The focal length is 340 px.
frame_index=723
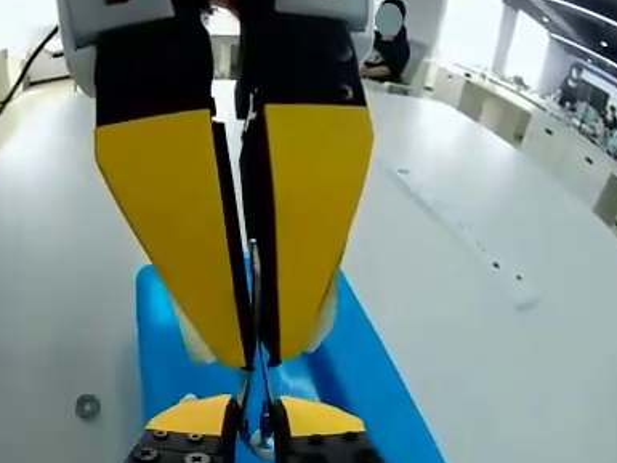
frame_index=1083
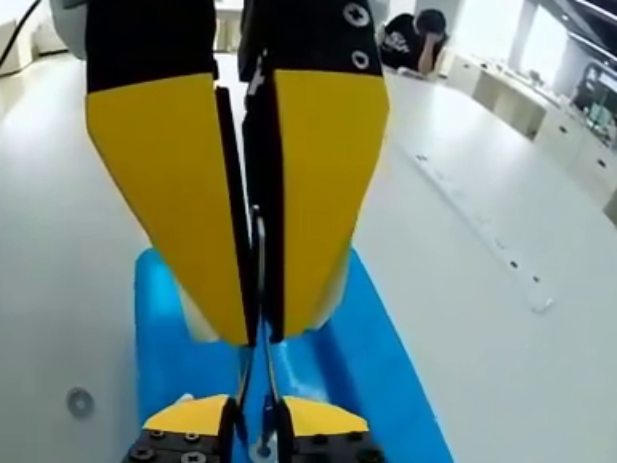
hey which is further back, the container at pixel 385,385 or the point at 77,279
the point at 77,279
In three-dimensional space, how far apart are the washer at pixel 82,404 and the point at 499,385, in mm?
274 millimetres
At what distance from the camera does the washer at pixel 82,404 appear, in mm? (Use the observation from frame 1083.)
134 millimetres
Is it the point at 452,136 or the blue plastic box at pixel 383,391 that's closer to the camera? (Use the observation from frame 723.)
the blue plastic box at pixel 383,391
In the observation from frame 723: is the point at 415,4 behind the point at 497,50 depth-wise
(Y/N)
N
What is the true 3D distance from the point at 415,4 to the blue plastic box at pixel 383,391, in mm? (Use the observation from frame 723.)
4409 millimetres
